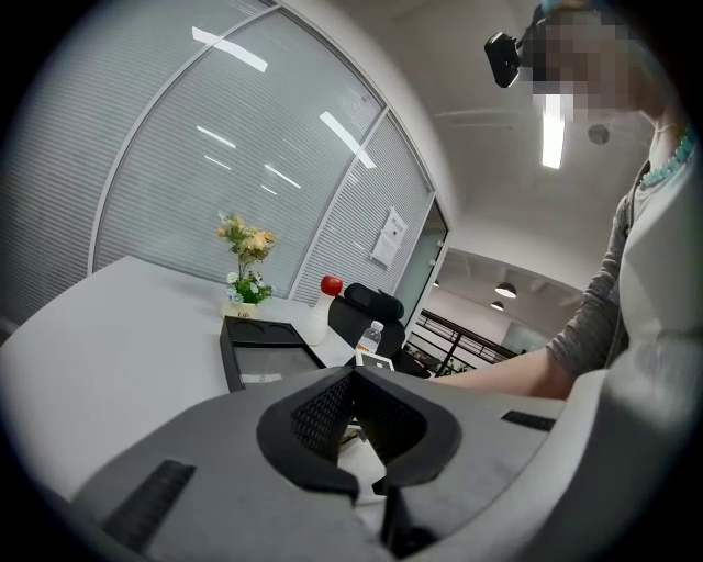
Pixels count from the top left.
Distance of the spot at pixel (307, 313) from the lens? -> 36.1 inches
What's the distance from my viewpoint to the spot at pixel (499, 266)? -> 83.5 inches
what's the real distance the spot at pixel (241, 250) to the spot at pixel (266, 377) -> 15.7 inches
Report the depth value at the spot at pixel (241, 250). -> 18.6 inches
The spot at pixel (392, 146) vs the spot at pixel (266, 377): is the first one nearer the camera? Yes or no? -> no
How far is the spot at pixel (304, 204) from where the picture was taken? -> 35.0 inches
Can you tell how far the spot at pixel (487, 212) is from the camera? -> 86.6 inches
